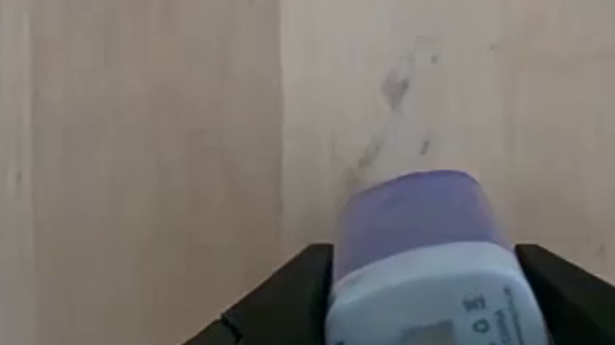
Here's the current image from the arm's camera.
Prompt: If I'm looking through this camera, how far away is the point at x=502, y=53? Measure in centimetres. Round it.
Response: approx. 12 centimetres

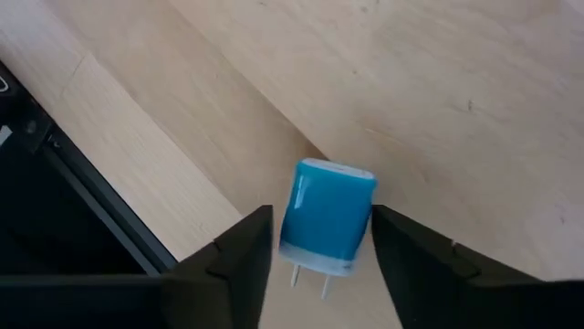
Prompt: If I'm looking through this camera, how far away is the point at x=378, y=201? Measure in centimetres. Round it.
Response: approx. 12 centimetres

